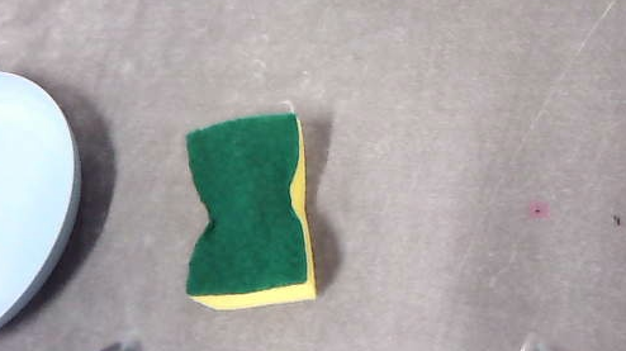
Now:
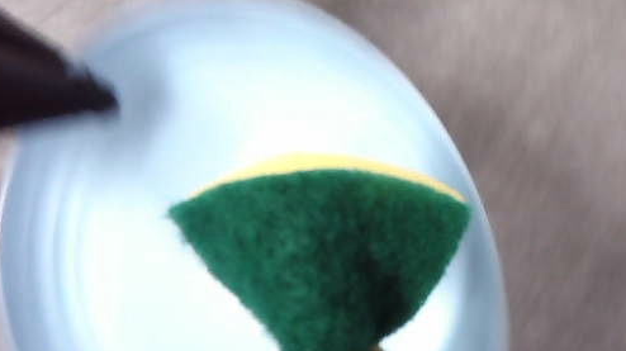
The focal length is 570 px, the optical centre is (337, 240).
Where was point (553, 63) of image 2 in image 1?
[126, 22]
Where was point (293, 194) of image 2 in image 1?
moved
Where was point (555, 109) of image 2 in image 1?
[135, 51]
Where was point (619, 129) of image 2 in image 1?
[176, 49]
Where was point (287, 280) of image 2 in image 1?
moved
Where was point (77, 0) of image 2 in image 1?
out of view
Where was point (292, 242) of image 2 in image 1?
moved
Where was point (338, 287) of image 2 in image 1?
moved
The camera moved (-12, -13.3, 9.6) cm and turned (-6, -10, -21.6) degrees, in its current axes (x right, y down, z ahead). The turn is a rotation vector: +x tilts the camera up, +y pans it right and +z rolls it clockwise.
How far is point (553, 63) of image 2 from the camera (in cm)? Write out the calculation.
In image 1: (126, 22)
Lens distortion: small
Corrected for the turn = (126, 22) rotated by (6, 10, 21.6) degrees = (329, -85)
Disparity in x = 329 - 553 = -224 px
Pixels from centre = 329 - 337 = -8 px
Depth = (focal length * move right - pixels from centre * move ahead) / disparity = (570 * (-12) - (-8) * 9.6) / (-224) = (-6840 - (-76.8)) / (-224) = -6763.2 / (-224) = 30.2 cm
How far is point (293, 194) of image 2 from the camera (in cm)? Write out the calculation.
In image 1: it moved, so can't triangulate
Depth: about 10.0 cm
